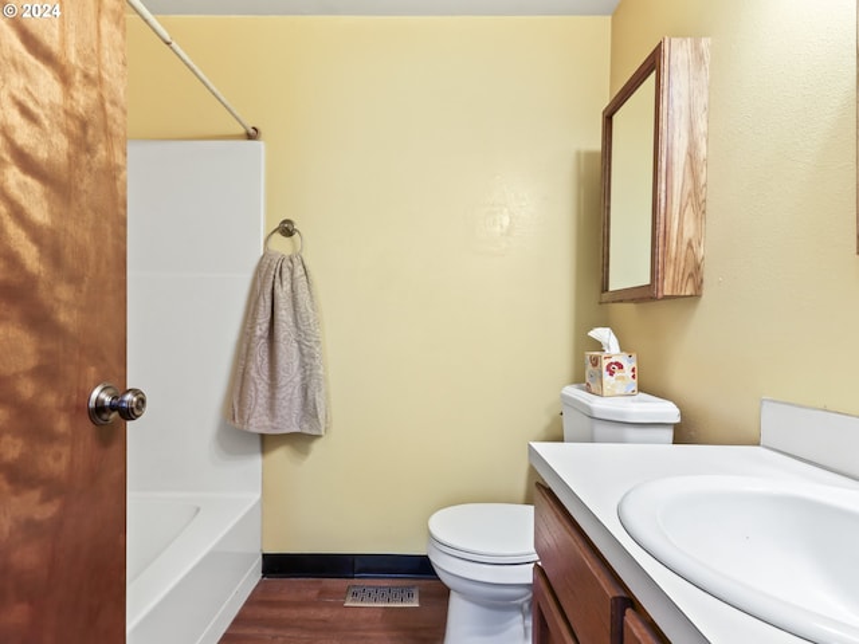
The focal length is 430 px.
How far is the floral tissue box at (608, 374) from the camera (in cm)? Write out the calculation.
Edges: (584, 374), (637, 374)
Real size ≈ 15.2 cm
Size in pixels = 637 - 584 = 53 px
Depth = focal length × real size / size in pixels = 430 × 15.2 / 53 = 123.3 cm
